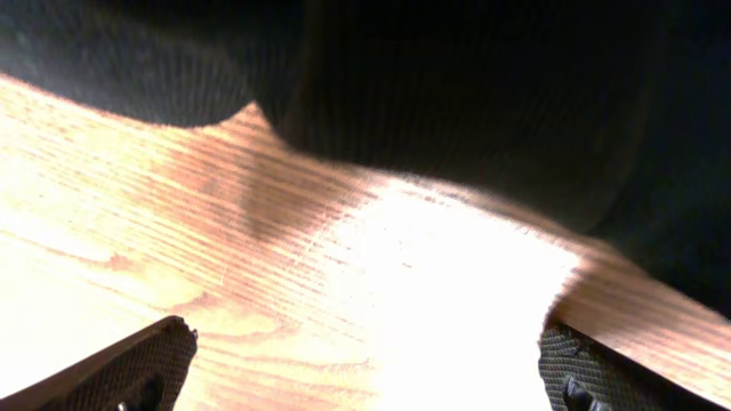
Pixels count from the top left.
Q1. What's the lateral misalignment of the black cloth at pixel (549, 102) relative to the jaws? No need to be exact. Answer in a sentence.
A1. In the left-right direction, the black cloth at pixel (549, 102) is displaced from the claw by 0.04 metres right.

